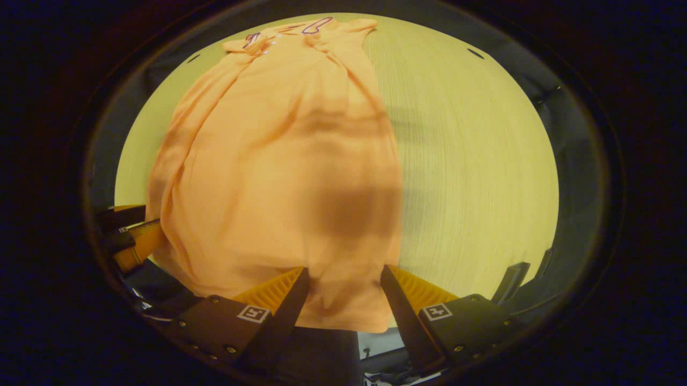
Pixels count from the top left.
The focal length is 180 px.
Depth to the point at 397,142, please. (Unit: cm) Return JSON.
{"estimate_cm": 14.1}
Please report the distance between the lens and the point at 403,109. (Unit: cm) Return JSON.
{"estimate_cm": 14.4}
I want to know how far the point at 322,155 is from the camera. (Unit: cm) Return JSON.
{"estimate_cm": 13.5}
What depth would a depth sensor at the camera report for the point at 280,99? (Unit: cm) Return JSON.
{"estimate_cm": 13.8}
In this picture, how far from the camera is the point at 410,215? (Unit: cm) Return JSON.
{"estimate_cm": 13.7}
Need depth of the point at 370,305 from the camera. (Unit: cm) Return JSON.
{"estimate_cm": 13.0}
